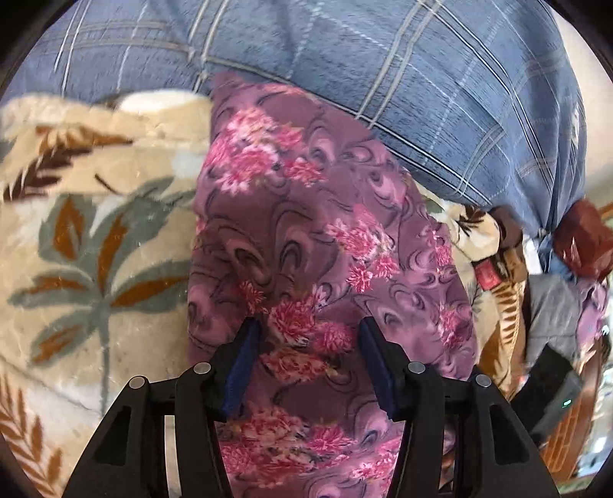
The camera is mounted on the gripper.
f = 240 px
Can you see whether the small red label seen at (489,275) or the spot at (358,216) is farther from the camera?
Probably the small red label seen at (489,275).
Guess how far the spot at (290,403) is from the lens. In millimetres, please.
95mm.
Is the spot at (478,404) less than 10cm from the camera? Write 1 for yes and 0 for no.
1
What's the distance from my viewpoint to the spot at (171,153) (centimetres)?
It's 14cm away.
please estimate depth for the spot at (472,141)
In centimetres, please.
19cm from the camera.
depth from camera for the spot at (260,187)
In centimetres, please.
11cm or so.
